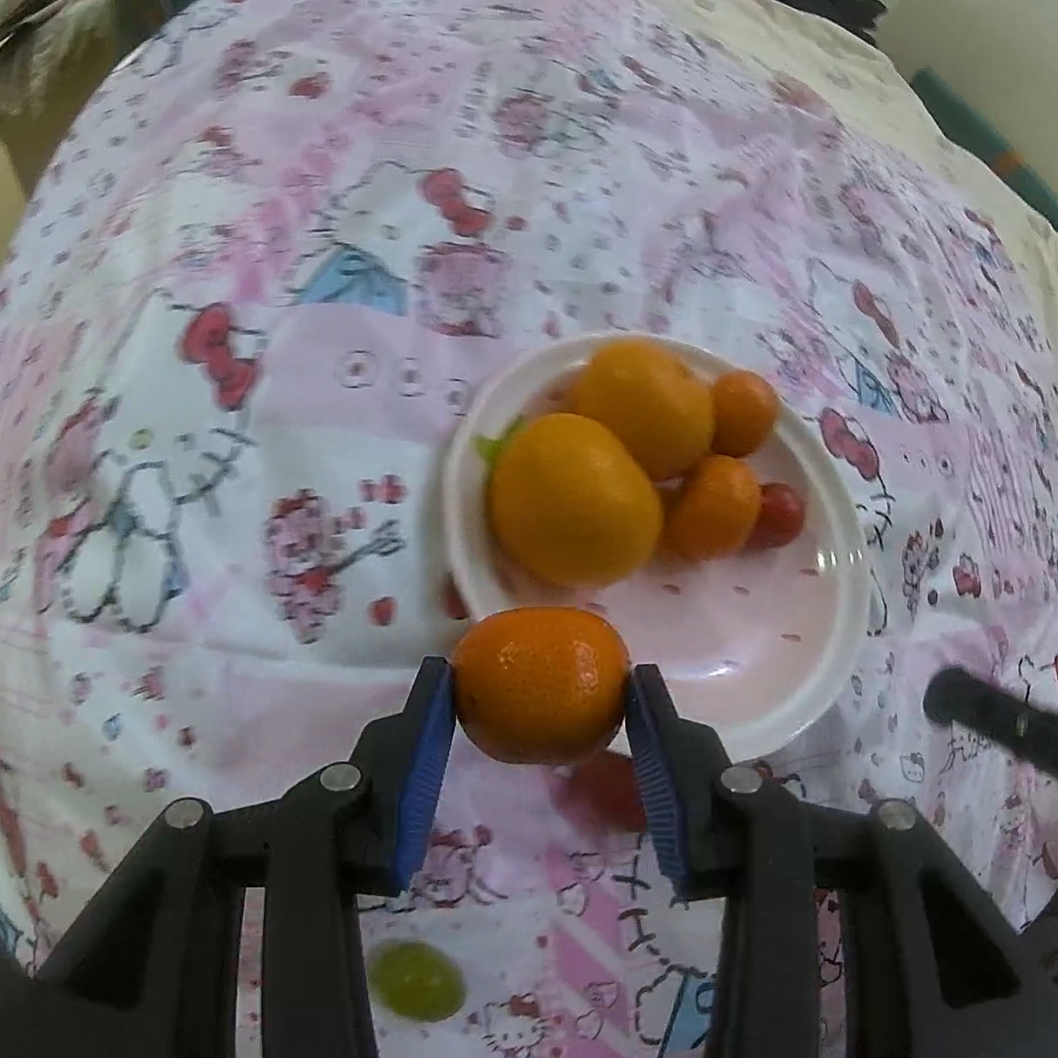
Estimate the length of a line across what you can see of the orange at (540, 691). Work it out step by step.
Physical size ~ 3.5 cm
Edges: (540, 606), (540, 764)
Size in pixels = 764 - 606 = 158 px
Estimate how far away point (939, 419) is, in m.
0.30
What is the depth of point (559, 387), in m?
0.23
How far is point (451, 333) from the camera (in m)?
0.23
